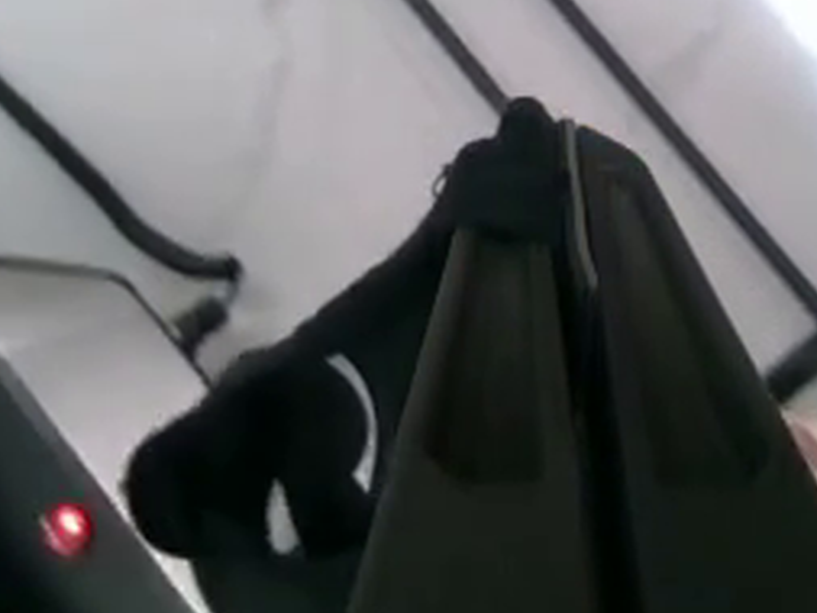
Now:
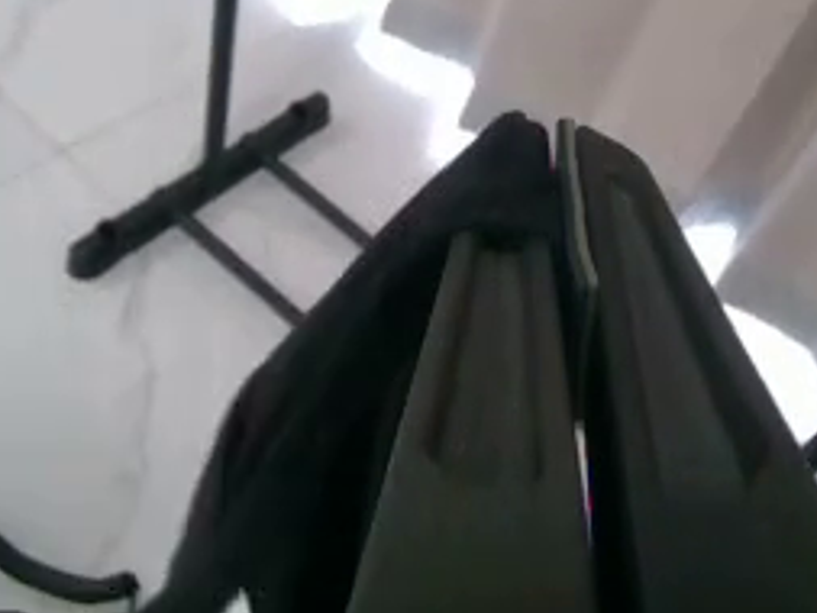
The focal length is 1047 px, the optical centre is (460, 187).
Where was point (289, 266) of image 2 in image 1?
out of view
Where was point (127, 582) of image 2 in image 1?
[231, 265]
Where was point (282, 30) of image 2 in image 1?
out of view
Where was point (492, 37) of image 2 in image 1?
out of view
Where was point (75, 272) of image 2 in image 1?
out of view
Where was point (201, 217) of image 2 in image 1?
out of view
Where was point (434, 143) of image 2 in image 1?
out of view
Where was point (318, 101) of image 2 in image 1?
out of view
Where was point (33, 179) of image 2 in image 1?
out of view
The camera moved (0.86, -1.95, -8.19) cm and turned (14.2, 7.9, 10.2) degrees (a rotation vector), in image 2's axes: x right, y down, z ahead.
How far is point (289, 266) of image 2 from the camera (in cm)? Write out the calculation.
In image 1: out of view, so can't triangulate
Depth: about 124.5 cm
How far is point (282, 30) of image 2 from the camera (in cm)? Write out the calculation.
In image 1: out of view, so can't triangulate
Depth: about 146.9 cm
